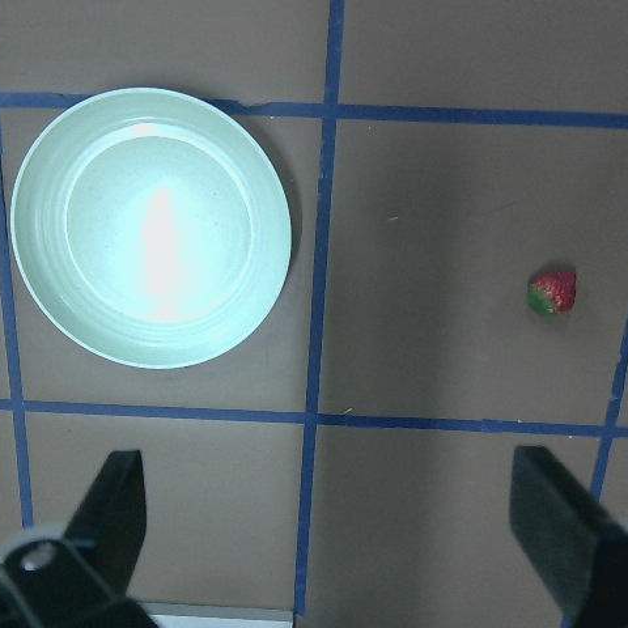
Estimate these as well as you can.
### If I widen the canvas only on the side opposite where the strawberry at (552, 291) lies relative to the gripper, do I extend the left or right edge?
left

### Suppose the strawberry at (552, 291) is slid to the right in the camera's view while the gripper stays still. Relative to the gripper, is the strawberry at (552, 291) moving away from it or toward it?
away from it

